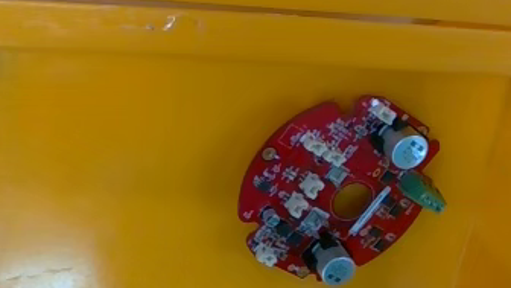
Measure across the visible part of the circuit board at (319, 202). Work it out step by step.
Physical size ≈ 9.1 cm
Endpoints: (261, 261), (408, 114)
Size in the image = √((408 - 261)² + (261 - 114)²) = 208 px
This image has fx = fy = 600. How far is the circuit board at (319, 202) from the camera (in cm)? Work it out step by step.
Depth = focal length · physical size / size in the image = 600 · 9.1 / 208 = 26.2 cm
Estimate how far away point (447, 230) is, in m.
0.289
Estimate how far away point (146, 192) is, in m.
0.273
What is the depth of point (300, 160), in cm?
25.5
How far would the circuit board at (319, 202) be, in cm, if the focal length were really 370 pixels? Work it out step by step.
Depth = focal length · physical size / size in the image = 370 · 9.1 / 208 = 16.2 cm
